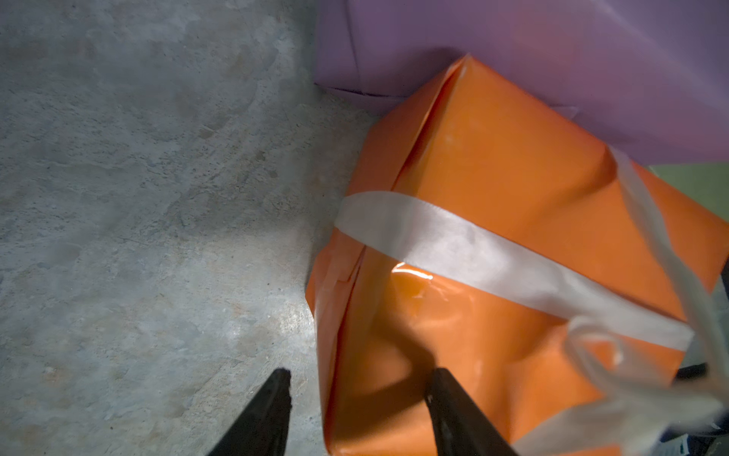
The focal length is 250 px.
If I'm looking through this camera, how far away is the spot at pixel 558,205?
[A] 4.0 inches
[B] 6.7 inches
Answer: A
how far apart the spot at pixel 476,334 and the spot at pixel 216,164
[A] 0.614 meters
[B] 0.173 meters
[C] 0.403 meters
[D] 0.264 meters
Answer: B
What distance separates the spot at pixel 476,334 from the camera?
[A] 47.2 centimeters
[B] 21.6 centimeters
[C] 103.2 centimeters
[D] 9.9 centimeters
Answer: D
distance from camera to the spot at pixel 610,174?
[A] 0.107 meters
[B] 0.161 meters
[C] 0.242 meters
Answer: A
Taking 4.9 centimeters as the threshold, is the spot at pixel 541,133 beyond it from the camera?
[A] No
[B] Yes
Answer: B
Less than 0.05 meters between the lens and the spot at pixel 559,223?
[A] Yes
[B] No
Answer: B
